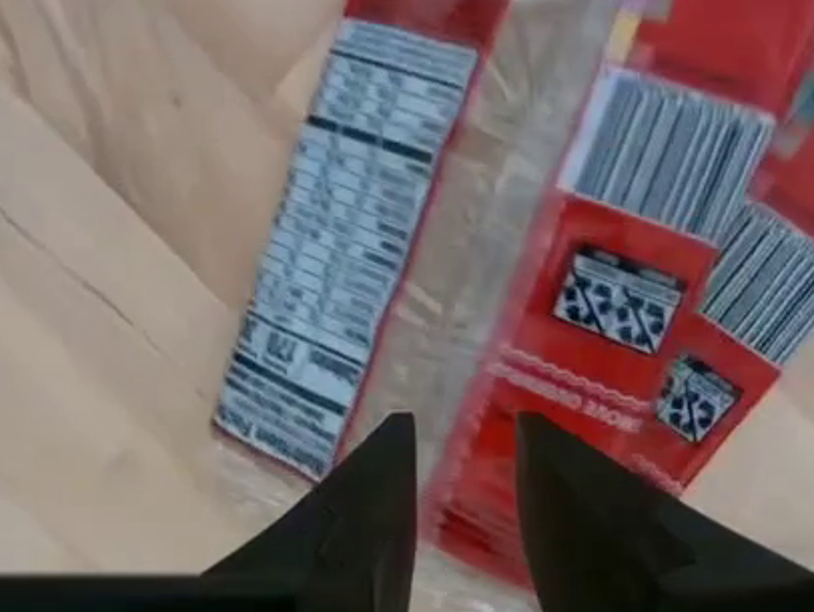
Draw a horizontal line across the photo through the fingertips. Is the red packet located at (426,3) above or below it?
above
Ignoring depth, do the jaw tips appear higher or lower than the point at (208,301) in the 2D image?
lower
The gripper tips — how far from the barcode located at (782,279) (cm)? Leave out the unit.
8.8
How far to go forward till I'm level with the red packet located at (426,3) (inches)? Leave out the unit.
2.4
